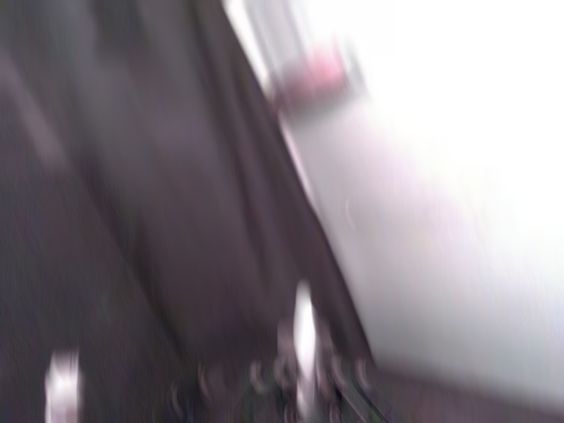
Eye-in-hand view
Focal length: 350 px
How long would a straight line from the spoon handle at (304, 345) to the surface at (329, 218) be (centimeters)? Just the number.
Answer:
84.9
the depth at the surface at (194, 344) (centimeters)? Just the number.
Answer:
91.9
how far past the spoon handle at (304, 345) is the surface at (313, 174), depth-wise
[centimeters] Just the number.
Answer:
81.7
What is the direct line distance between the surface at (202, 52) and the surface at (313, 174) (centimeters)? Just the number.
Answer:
43.0
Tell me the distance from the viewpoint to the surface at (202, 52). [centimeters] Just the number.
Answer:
89.5
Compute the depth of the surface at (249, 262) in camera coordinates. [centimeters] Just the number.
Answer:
96.8
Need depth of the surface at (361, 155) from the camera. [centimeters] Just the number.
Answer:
82.6
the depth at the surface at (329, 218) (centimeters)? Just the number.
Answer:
98.3
